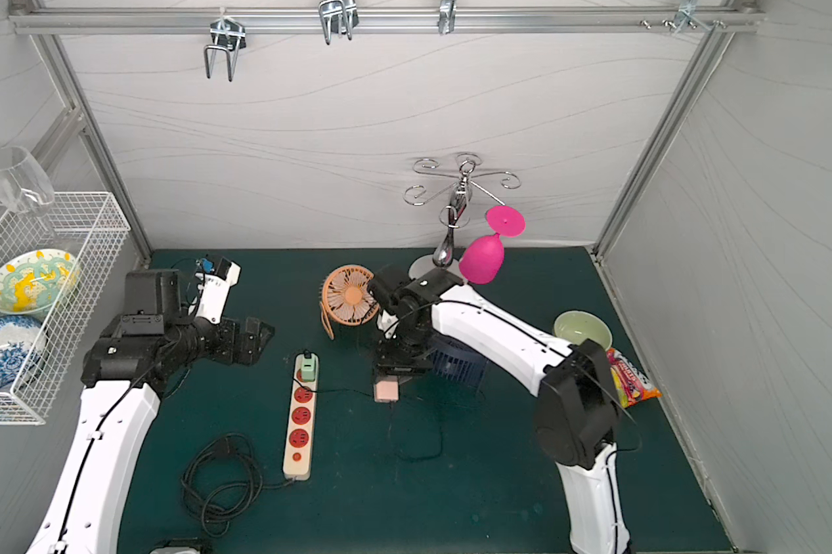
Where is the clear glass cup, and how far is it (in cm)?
(10, 169), 64.7 cm
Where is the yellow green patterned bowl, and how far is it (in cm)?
(35, 283), 72.4 cm
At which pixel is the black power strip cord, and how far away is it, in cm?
(238, 482), 84.0 cm
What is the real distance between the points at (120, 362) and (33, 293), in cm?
32.4
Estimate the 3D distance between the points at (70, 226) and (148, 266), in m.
0.416
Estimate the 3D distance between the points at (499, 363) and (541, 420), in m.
0.087
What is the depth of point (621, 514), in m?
0.634
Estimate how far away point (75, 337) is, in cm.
66.3
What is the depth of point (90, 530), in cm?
40.5
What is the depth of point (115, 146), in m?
1.037
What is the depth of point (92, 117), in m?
0.969
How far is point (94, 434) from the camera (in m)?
0.449
